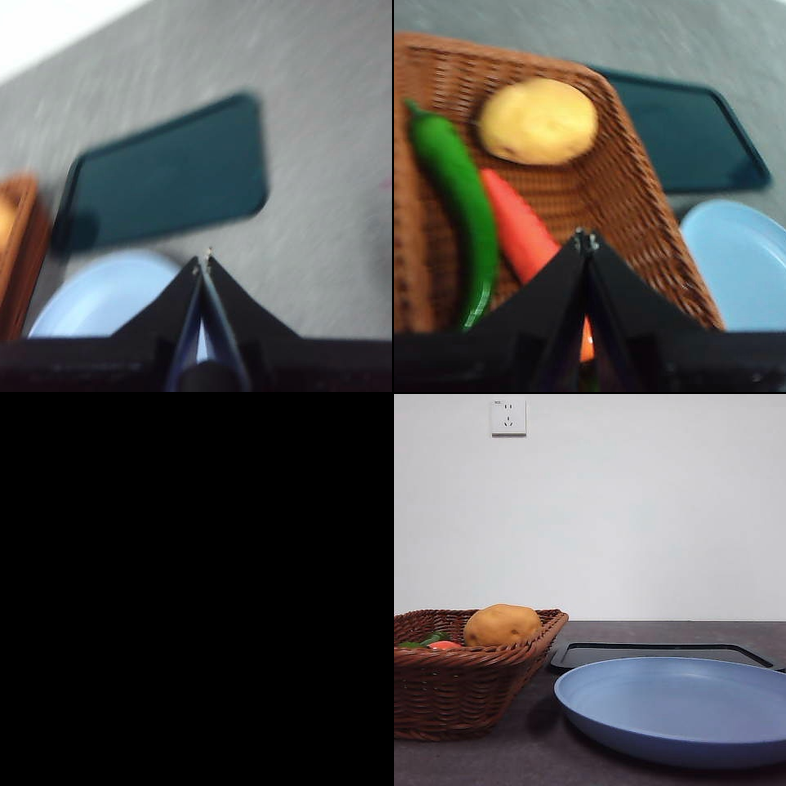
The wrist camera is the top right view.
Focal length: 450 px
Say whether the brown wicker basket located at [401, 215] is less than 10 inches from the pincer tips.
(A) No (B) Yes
B
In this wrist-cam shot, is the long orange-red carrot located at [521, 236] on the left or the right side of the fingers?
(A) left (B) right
A
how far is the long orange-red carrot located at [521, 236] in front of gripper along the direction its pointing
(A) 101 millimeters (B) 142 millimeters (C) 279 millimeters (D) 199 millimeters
B
